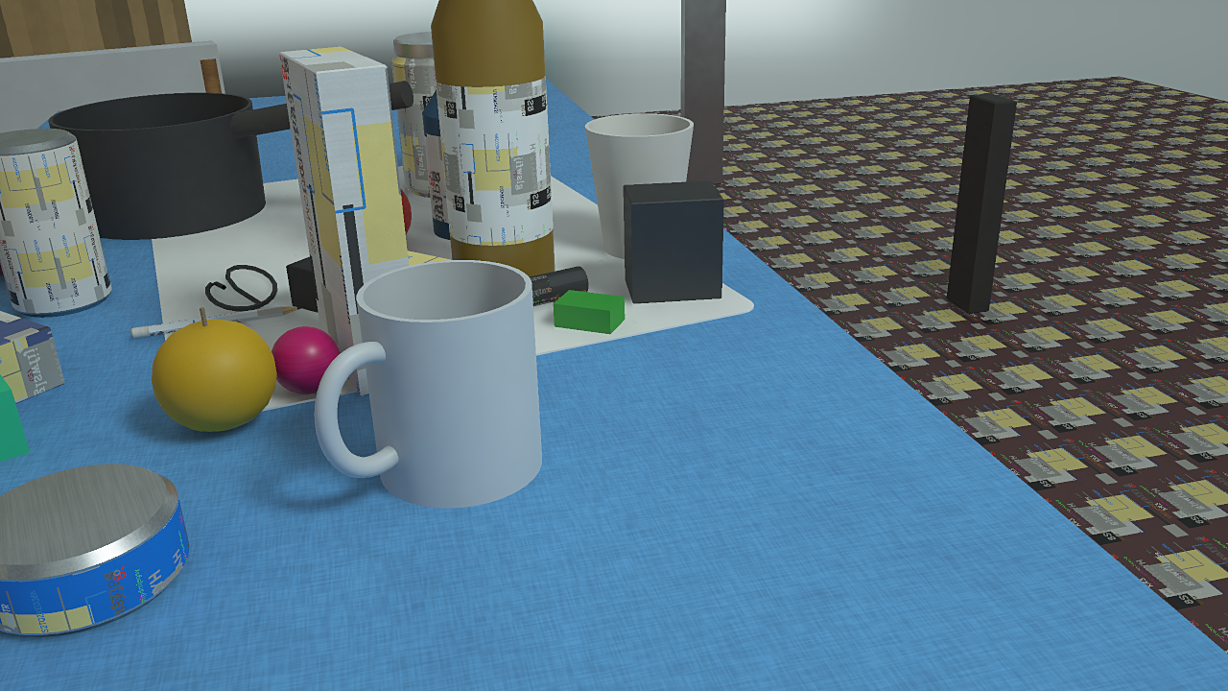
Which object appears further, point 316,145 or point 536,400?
point 316,145

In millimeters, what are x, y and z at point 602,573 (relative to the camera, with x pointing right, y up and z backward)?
(-5, -98, -446)

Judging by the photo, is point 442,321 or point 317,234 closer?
point 442,321

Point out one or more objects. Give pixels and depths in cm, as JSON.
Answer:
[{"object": "pot", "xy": [177, 159], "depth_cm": 87.4}]

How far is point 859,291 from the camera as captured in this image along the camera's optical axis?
3006 millimetres

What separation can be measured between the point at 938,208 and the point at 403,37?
122.04 inches

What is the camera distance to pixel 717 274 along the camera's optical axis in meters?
0.725

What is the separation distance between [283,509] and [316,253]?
18.9 cm

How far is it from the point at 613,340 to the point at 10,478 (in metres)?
0.349

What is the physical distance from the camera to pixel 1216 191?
385.2cm

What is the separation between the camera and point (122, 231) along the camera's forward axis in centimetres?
89.0

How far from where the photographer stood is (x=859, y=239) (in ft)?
11.277

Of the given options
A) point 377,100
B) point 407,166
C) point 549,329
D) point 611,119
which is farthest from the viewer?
point 407,166

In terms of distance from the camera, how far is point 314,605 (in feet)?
1.415

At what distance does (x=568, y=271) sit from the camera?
733 millimetres

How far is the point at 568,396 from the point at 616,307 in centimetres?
10.3

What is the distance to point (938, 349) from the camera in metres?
2.621

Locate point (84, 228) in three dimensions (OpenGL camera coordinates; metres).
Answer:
(-0.374, 0.082, -0.731)
